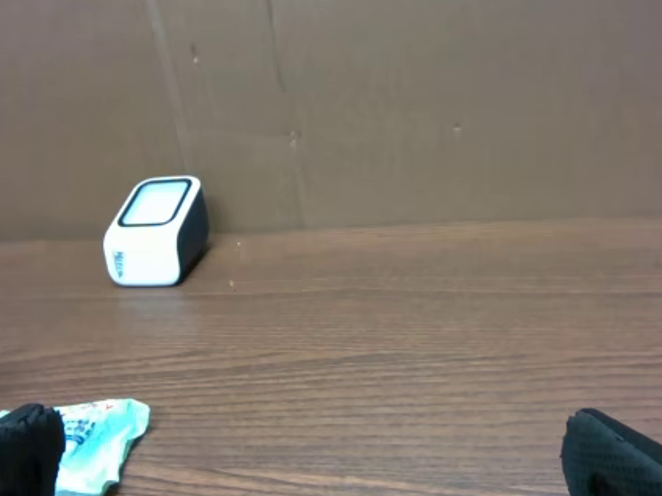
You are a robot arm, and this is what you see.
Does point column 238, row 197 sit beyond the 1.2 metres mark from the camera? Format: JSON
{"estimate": false}
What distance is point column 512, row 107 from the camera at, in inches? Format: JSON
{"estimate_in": 22.1}
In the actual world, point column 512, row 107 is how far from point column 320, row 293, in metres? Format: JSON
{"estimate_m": 0.295}
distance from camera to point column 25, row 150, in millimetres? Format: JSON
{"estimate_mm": 702}
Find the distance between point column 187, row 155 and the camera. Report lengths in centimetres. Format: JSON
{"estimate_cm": 65.6}
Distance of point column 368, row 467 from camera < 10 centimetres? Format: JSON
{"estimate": false}
